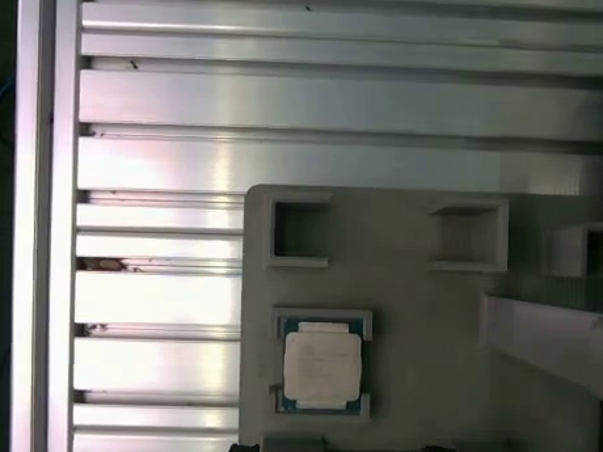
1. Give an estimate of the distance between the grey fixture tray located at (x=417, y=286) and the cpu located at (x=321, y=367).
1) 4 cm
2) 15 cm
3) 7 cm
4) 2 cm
3
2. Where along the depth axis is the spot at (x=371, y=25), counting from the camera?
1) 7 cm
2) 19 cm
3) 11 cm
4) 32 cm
4
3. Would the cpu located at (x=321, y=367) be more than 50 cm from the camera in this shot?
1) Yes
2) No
2
